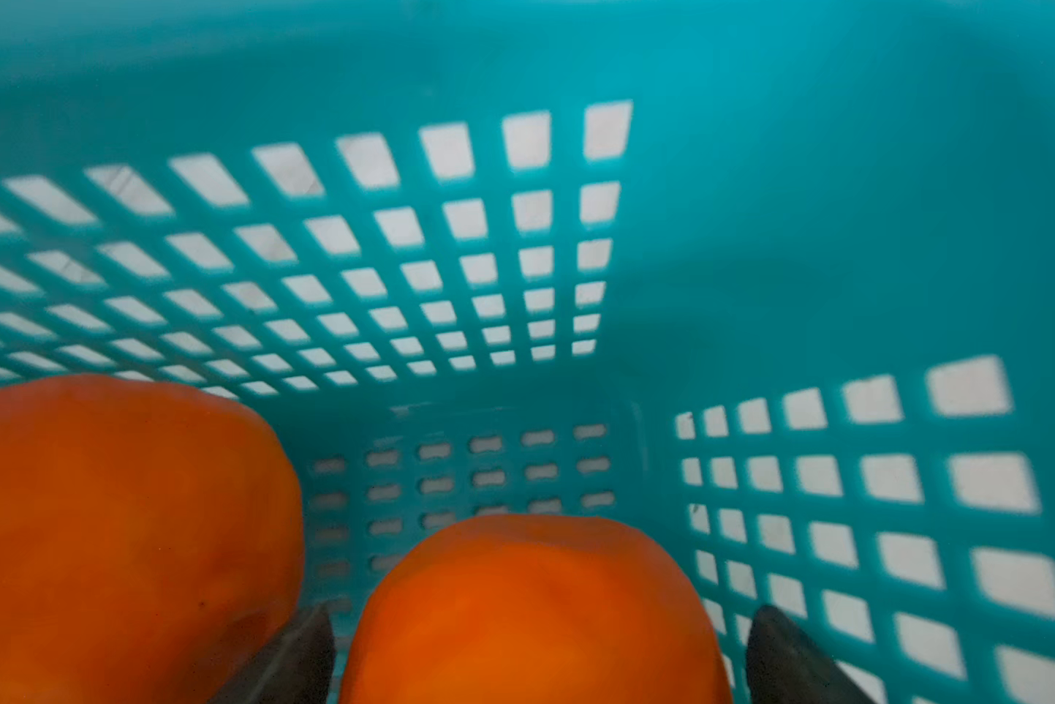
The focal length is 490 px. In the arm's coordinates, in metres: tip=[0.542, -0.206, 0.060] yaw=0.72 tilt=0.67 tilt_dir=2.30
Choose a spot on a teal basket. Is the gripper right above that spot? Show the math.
Teal basket: pixel (558, 276)
Spot straight below the gripper: (527, 627)
Error right in the picture ≈ 0.007 m
Error up in the picture ≈ 0.063 m
Picture right, in the arm's axes = (cos(yaw), sin(yaw)) = (cos(0.72), sin(0.72)) = (0.752, 0.659)
Picture up, in the arm's axes = (-sin(yaw), cos(yaw)) = (-0.659, 0.752)
Move = error right × picture right + error up × picture up = 0.007 × (0.752, 0.659) + 0.063 × (-0.659, 0.752) = (-0.036, 0.052) m
Goal = tip + move = (0.542, -0.206) + (-0.036, 0.052) = (0.506, -0.154) m
Length of the move = √((-0.036)² + 0.052²) = 0.063 m
Lined up (within 0.02 m)? 0.063 ≥ 0.02, so no
